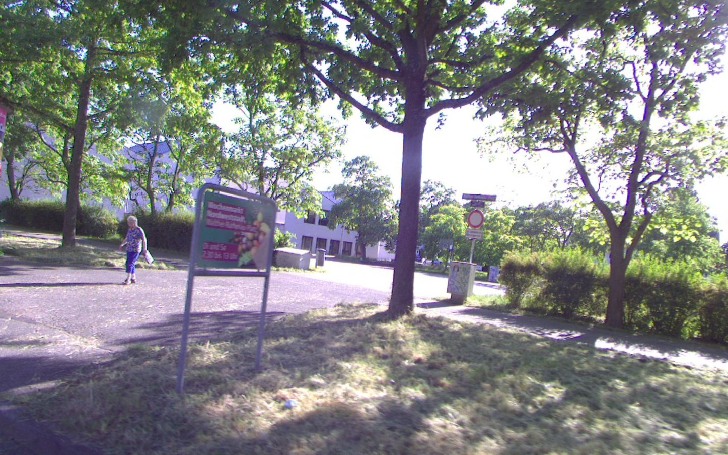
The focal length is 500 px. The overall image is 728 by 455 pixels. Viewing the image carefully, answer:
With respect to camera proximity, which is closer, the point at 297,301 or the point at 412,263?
the point at 412,263

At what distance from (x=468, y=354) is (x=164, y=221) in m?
21.0

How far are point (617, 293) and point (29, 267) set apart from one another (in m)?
15.6

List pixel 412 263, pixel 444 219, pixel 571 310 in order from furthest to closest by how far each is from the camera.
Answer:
pixel 444 219 → pixel 571 310 → pixel 412 263

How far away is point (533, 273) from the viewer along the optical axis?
15.7 metres

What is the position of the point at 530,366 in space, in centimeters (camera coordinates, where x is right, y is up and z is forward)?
(226, -181, 662)

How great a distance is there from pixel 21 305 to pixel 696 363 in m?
12.3

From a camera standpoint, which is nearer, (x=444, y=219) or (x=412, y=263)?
(x=412, y=263)

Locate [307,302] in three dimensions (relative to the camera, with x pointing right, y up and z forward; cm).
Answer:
(-140, -178, 1221)

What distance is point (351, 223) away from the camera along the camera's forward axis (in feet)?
195

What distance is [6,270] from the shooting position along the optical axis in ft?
38.0

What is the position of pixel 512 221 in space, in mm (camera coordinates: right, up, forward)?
(19538, 745, 65395)

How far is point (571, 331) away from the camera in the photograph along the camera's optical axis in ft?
40.1

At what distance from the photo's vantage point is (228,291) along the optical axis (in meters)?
12.5

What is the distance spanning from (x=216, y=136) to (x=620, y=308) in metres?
15.1

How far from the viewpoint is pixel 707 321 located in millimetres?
13102

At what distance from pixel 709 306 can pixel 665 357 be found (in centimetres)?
462

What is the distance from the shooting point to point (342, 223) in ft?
197

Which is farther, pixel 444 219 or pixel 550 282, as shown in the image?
pixel 444 219

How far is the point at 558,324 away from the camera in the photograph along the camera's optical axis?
520 inches

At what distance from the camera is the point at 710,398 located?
5924 mm

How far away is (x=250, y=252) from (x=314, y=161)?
1765cm

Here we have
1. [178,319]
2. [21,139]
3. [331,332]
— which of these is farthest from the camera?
[21,139]
